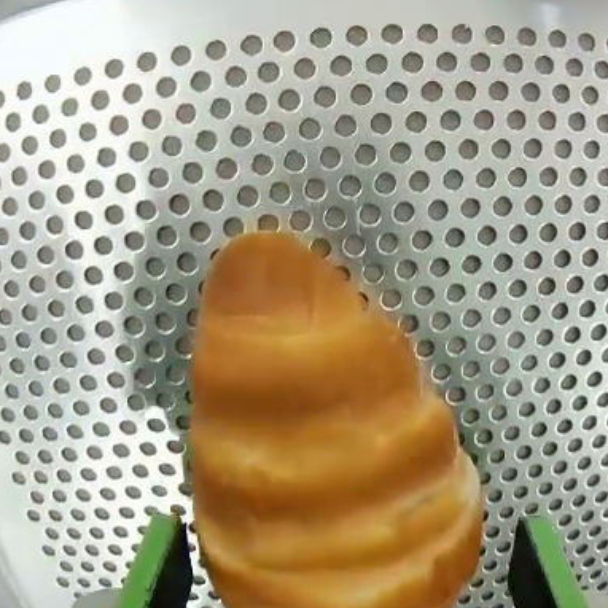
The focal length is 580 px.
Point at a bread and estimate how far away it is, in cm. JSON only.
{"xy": [339, 502], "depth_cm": 11.1}
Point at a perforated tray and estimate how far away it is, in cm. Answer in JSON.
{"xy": [588, 179], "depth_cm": 13.2}
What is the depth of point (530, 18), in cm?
11.6
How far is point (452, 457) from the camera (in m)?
0.12
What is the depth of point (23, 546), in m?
0.16
